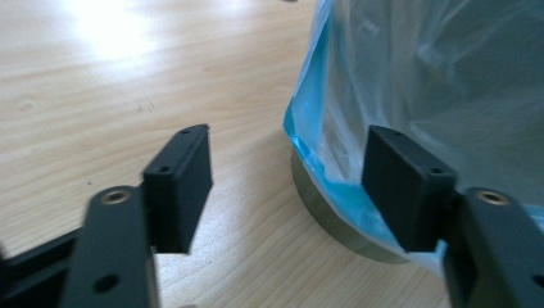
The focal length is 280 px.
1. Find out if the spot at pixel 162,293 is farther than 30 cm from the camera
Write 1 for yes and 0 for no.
0
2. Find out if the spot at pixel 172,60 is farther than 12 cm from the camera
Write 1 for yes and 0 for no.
1
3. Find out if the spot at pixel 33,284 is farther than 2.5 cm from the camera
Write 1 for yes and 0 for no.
1
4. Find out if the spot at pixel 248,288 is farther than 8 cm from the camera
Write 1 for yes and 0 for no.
1
